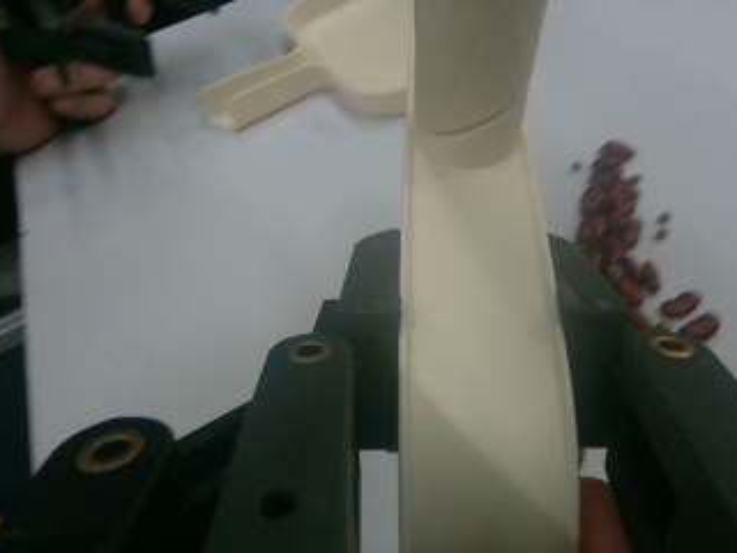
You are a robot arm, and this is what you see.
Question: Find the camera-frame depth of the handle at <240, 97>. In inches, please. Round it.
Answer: ~13in

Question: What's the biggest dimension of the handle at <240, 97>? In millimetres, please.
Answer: ~86mm

